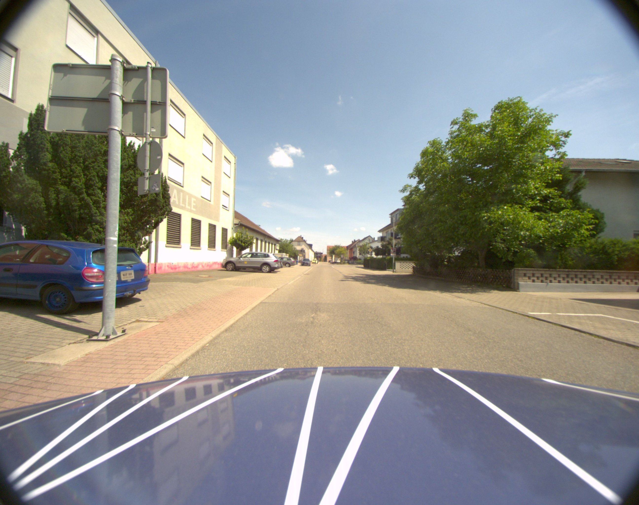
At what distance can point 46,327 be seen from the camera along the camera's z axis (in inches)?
167

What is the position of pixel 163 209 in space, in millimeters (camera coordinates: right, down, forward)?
(-6079, -1763, 8688)

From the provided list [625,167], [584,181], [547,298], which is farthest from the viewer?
[625,167]

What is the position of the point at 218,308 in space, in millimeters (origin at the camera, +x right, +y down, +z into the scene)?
(-2854, 1487, 6255)

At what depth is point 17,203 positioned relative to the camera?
18.7 ft

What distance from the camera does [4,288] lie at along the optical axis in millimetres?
4364

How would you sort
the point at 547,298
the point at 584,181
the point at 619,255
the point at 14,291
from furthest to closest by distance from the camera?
the point at 584,181
the point at 619,255
the point at 547,298
the point at 14,291

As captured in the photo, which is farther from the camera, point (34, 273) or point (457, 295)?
point (457, 295)

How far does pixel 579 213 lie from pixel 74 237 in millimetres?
21080

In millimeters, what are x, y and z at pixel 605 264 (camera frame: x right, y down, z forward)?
(12552, 413, 9886)

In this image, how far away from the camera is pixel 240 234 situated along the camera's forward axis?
73.3ft

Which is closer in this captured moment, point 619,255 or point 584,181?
point 619,255

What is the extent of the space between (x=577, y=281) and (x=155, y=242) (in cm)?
2036

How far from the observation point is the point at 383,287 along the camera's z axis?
11402 millimetres

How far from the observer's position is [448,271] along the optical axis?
15175mm

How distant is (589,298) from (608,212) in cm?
863

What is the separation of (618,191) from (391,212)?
33.5 m

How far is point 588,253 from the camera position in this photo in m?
9.91

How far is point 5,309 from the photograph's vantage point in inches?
194

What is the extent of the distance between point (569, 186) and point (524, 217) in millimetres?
6730

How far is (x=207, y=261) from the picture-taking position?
59.1 ft

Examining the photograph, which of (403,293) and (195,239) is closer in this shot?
(403,293)

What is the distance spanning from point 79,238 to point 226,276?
851 cm
